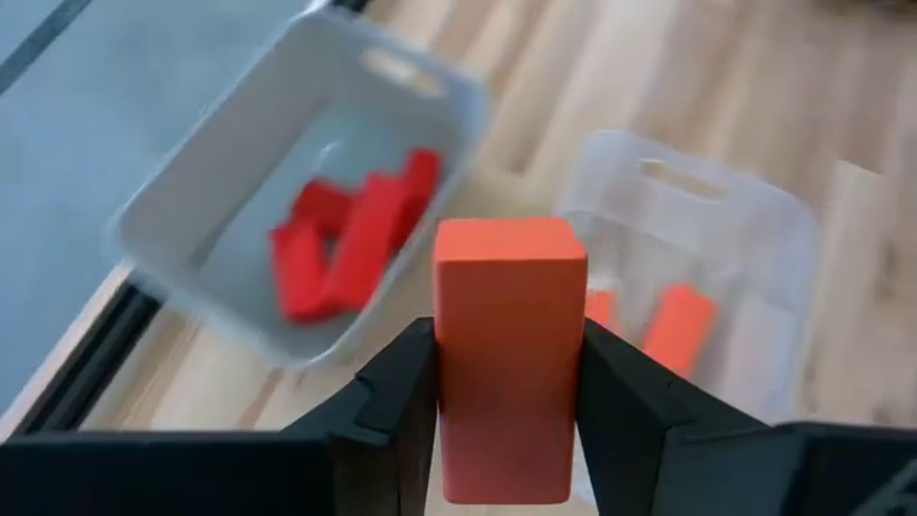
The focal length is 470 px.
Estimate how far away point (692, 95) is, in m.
0.380
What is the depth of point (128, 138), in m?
1.219
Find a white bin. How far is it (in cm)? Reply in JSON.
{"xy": [341, 101], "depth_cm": 35.0}
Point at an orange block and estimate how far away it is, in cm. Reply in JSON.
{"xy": [507, 263], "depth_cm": 8.4}
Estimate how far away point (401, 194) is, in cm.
30.1
